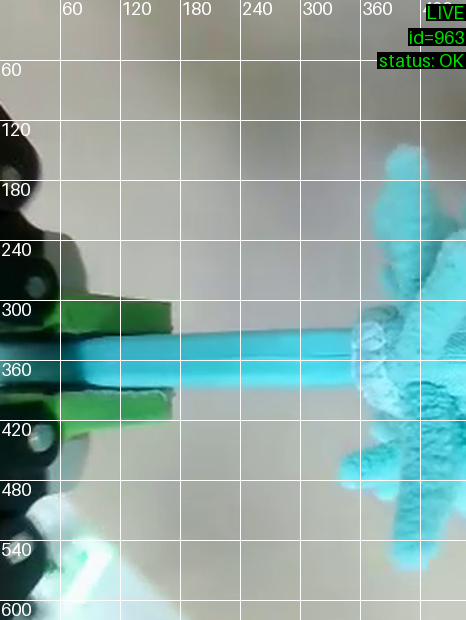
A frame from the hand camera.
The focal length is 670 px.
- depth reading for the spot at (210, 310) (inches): 14.4
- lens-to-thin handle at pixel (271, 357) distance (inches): 4.6
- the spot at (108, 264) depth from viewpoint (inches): 14.6
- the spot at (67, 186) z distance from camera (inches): 14.1
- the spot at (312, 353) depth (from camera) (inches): 4.5
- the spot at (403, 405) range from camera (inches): 4.2
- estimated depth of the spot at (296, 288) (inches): 13.5
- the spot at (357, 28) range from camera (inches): 11.0
